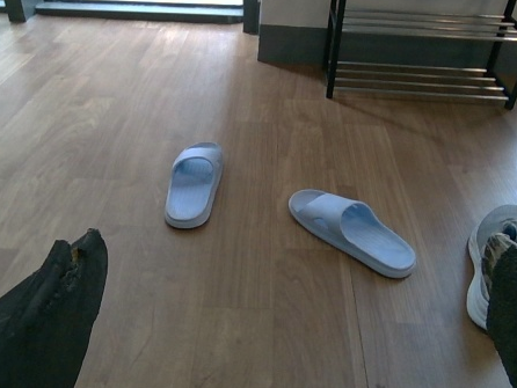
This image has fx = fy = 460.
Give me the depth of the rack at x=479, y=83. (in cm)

130.5 cm

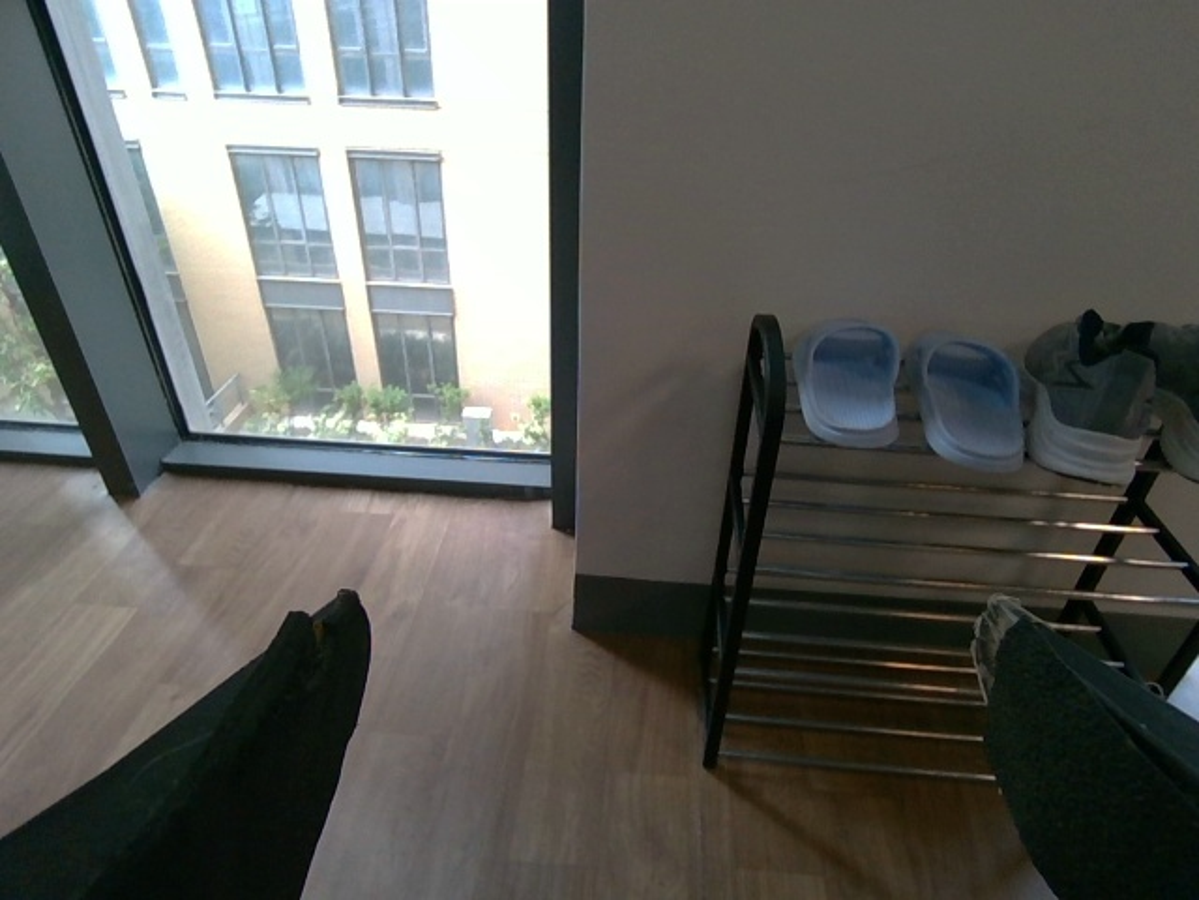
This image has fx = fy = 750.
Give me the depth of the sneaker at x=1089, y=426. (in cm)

64.7 cm

